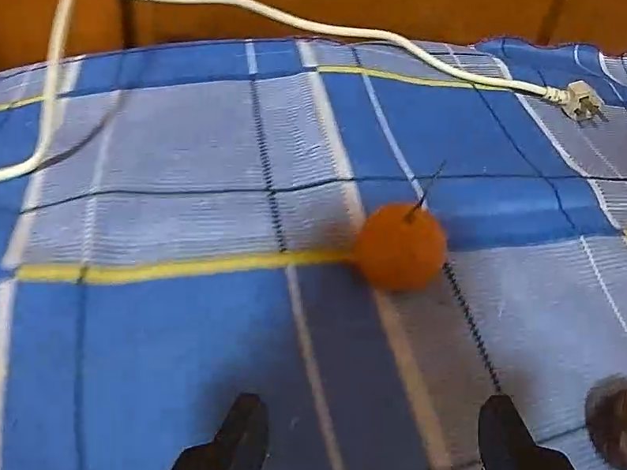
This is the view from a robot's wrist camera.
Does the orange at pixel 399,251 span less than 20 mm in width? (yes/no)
No
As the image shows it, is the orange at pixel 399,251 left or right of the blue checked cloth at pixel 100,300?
Right
